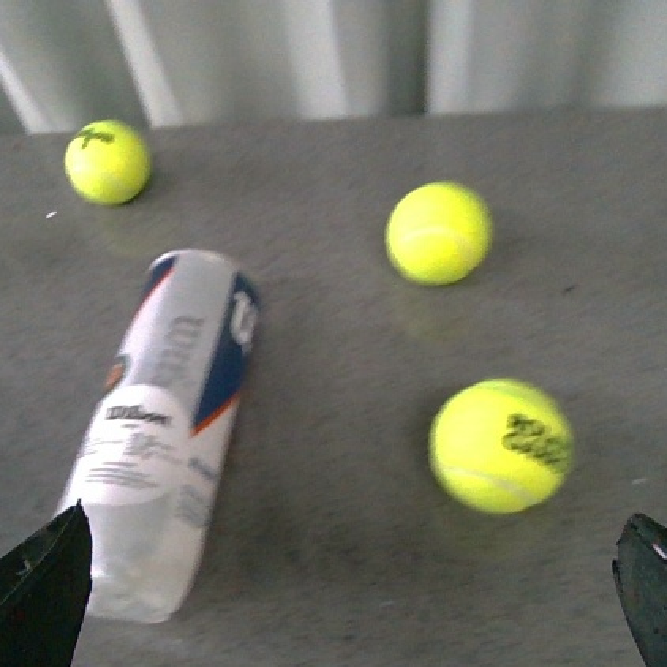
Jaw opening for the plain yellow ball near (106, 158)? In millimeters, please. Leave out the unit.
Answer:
69
